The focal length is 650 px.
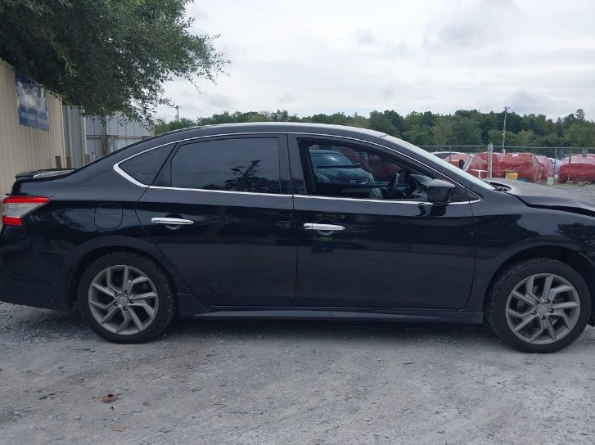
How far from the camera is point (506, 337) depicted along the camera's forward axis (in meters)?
4.96

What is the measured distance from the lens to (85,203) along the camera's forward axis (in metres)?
5.21

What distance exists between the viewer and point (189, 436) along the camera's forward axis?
3.68m

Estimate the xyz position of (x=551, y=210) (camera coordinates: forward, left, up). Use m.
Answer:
(4.95, -1.97, 0.09)

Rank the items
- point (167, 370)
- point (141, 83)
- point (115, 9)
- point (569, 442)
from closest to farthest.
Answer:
point (569, 442) < point (167, 370) < point (115, 9) < point (141, 83)

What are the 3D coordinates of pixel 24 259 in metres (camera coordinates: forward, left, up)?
(5.29, 2.20, -0.30)

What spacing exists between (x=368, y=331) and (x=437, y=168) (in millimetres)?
1520

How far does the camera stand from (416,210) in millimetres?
4989

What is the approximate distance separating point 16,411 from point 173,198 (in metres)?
1.92

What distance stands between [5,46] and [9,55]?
0.45m

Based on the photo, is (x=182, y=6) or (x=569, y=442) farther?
(x=182, y=6)

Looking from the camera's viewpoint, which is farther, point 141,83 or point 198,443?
point 141,83

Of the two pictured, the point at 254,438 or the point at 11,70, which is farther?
the point at 11,70

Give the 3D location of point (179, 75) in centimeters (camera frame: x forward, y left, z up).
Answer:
(1410, 255, 318)

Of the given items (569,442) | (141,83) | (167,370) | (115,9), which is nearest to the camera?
(569,442)

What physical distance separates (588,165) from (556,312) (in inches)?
1050

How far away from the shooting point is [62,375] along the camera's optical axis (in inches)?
183

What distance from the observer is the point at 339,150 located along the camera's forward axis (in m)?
5.25

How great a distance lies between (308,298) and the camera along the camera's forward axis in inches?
200

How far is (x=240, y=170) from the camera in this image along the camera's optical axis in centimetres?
522

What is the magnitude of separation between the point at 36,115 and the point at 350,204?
8.20 meters

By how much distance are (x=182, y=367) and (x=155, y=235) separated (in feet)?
3.50

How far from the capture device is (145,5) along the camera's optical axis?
477 inches
